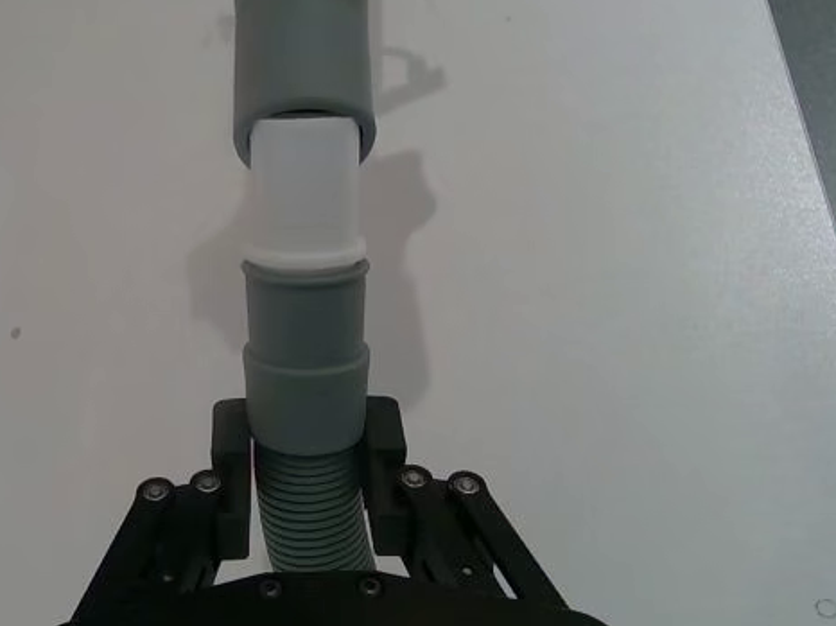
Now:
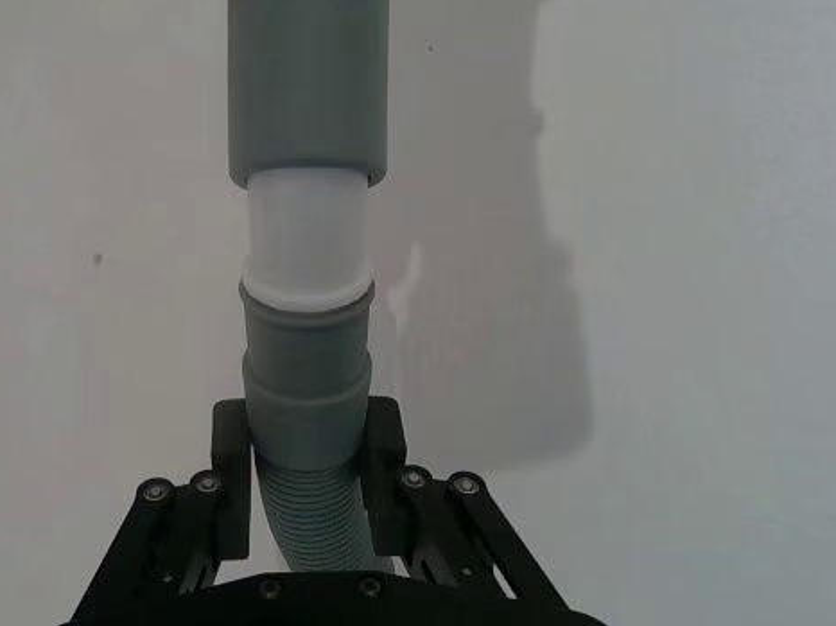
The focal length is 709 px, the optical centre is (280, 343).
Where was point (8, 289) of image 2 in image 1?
out of view
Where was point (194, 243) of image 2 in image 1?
[116, 304]
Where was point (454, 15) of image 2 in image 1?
hidden
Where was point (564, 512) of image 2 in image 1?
hidden
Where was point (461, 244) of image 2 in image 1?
hidden
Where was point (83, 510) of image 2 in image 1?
out of view
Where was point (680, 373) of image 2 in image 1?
[518, 393]
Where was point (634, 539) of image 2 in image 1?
hidden
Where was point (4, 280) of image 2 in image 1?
out of view
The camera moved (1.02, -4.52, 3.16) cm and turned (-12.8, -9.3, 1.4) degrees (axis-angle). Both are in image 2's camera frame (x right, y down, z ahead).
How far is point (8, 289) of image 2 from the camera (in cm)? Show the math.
In image 1: out of view, so can't triangulate
Estimated depth ≈ 30.7 cm
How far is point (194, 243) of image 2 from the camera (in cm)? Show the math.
In image 1: (116, 304)
Lens distortion: small
Without the rotation = (116, 304) rotated by (12.8, 9.3, -1.4) degrees = (228, 146)
Parallax in y = 146 - 243 = -97 px
Pixels from centre = 146 - 343 = -197 px
Depth = (focal length * move down - pixels from centre * move ahead) / parallax = (709 * (-4.52) - (-197) * 3.16) / (-97) = (-3204.68 - (-622.52)) / (-97) = -2582.16 / (-97) = 26.6 cm
